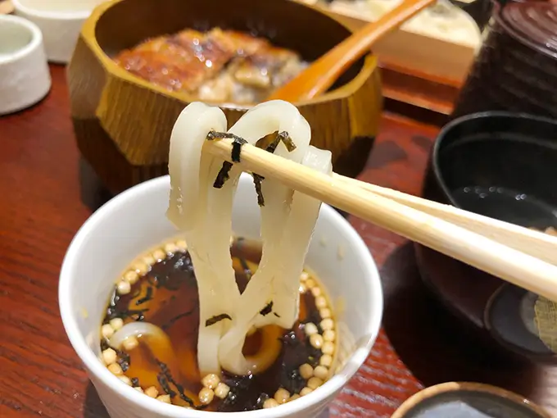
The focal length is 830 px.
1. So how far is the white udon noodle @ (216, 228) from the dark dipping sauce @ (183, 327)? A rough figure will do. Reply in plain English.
roughly 4 centimetres
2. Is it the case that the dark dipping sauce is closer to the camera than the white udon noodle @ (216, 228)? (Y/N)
N
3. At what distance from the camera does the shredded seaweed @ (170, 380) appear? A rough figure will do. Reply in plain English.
The shredded seaweed @ (170, 380) sits about 22 centimetres away.
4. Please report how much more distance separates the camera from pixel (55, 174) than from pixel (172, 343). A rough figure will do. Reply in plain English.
It's 6 centimetres farther away.
